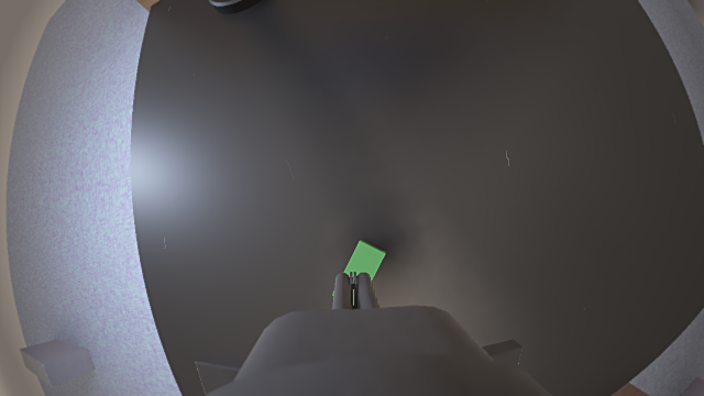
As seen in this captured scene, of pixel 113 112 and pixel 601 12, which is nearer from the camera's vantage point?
pixel 601 12

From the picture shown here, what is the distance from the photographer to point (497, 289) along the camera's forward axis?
0.654 feet

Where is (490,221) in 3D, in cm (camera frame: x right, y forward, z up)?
(11.4, 20.6, -1.9)

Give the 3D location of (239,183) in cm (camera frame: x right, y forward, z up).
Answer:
(-10.2, 23.2, 1.3)

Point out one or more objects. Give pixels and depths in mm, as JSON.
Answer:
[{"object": "block", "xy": [364, 260], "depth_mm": 201}]

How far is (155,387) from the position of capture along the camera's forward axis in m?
0.968

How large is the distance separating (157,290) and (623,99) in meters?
0.577

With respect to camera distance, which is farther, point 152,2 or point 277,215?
point 152,2

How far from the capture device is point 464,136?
214 mm

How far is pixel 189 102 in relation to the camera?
0.249 metres

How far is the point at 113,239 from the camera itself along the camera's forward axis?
1.066m

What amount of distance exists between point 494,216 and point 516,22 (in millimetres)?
216

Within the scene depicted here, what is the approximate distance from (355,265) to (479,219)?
10.6 cm

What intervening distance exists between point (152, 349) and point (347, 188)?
1.494m

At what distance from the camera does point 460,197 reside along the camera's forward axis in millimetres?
210

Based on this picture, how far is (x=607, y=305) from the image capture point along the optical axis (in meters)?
0.180

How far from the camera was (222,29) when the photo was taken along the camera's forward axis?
0.255 metres

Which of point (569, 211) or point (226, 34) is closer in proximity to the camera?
point (569, 211)
